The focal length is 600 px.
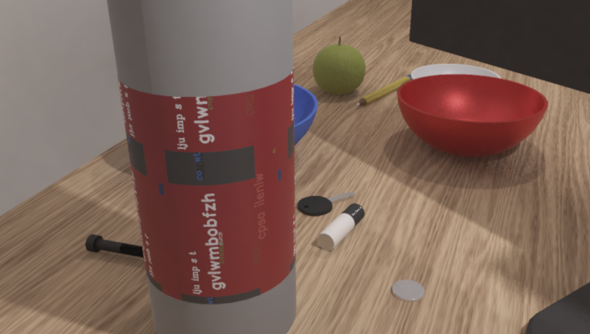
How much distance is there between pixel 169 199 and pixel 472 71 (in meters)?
0.529

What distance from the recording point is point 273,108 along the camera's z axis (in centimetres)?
28.8

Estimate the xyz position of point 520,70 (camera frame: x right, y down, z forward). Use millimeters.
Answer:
(145, -62, 389)

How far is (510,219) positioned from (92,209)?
0.332 metres

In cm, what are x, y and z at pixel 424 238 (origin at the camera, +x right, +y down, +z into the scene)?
(9.6, 5.3, 44.7)

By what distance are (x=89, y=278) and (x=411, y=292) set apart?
0.701 ft

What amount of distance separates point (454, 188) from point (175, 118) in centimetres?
31.1

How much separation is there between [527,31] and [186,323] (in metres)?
0.270

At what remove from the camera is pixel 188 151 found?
0.918ft

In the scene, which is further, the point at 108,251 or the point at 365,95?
the point at 365,95

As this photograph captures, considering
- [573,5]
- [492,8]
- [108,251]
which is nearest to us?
[573,5]

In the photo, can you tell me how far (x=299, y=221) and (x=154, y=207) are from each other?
18.4cm

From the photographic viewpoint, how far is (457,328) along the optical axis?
0.359m

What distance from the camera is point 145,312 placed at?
0.375 meters

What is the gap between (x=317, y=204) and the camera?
19.16 inches

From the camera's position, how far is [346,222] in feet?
1.454

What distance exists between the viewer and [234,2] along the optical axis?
25.5 cm

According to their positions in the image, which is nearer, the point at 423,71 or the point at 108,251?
the point at 108,251

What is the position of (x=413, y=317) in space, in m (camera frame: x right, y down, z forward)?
(0.072, 0.091, 0.368)

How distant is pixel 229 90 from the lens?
270 millimetres

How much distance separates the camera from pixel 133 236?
45.3 centimetres

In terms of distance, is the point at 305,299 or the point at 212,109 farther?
the point at 305,299

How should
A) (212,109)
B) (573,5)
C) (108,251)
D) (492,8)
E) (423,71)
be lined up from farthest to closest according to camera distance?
1. (423,71)
2. (108,251)
3. (492,8)
4. (573,5)
5. (212,109)
